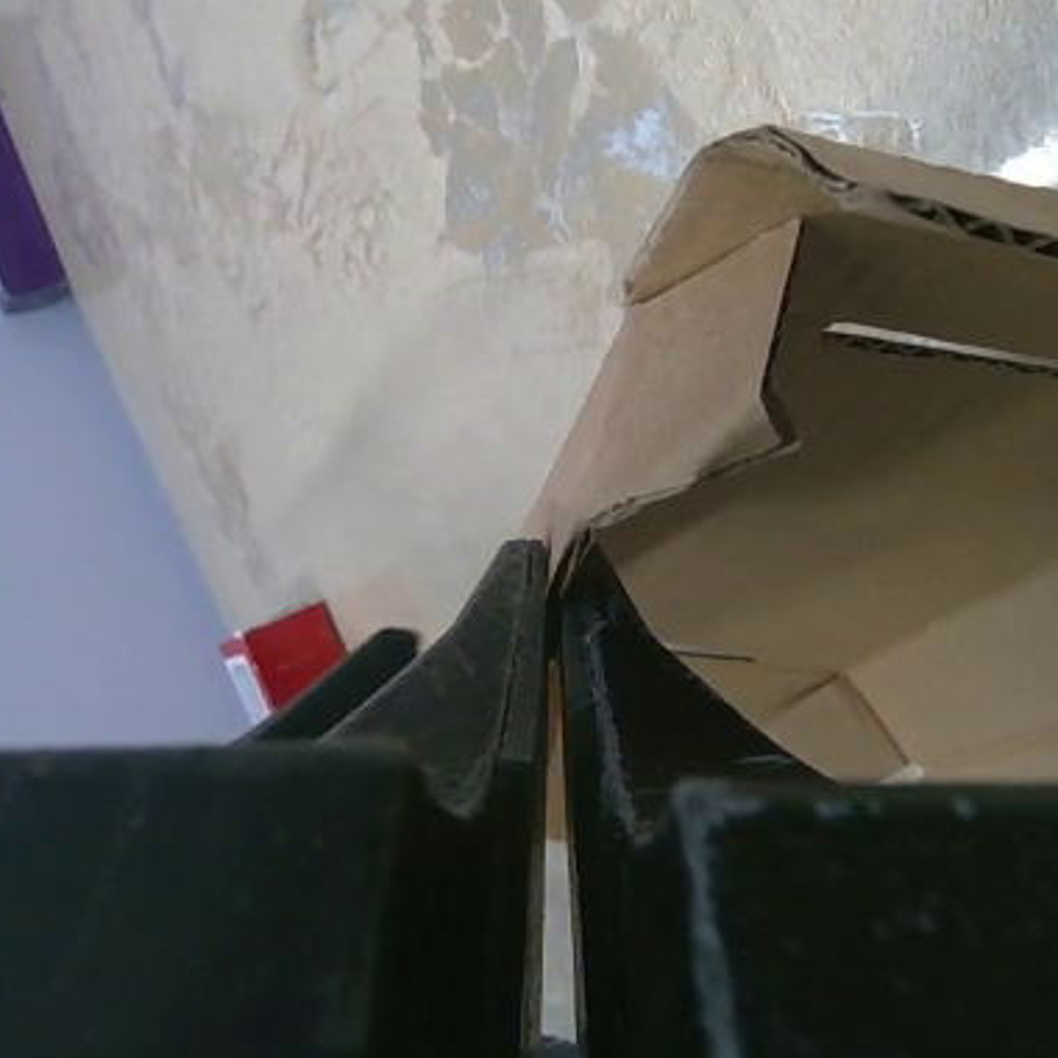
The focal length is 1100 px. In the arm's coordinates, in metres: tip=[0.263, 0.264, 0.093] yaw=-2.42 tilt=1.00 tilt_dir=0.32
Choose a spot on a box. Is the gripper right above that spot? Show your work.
Box: pixel (987, 477)
Spot straight below the gripper: (938, 403)
Error right in the image ≈ 0.030 m
Error up in the image ≈ 0.012 m, after correcting for the viewing angle (in raw pixels, the point is below the landing spot)
Image right, in the arm's axes = (cos(yaw), sin(yaw)) = (cos(-2.42), sin(-2.42)) = (-0.751, -0.661)
Image up, in the arm's axes = (-sin(yaw), cos(yaw)) = (0.661, -0.751)
Move = error right · image right + error up · image up = 0.030 · (-0.751, -0.661) + 0.012 · (0.661, -0.751) = (-0.015, -0.029) m
New position = tip + move = (0.263, 0.264) + (-0.015, -0.029) = (0.248, 0.235) m
Length of the move = √((-0.015)² + (-0.029)²) = 0.033 m
Lined up (within 0.02 m)? 0.033 ≥ 0.02, so no
